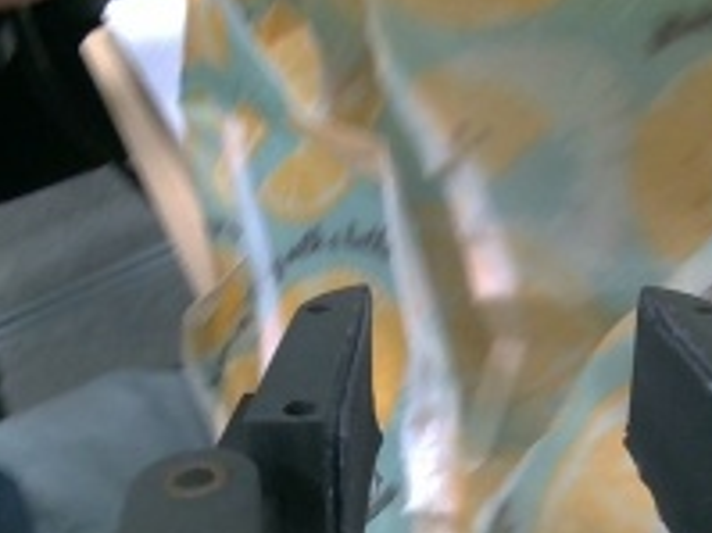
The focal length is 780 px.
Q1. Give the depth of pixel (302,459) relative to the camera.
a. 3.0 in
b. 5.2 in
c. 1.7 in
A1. a.

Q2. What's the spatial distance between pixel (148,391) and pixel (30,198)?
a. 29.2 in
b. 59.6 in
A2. b.

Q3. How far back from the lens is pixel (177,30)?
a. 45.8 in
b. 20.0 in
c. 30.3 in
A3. b.

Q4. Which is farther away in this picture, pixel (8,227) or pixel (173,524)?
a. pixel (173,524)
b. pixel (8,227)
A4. b.

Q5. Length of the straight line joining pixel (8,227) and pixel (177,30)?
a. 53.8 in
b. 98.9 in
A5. a.

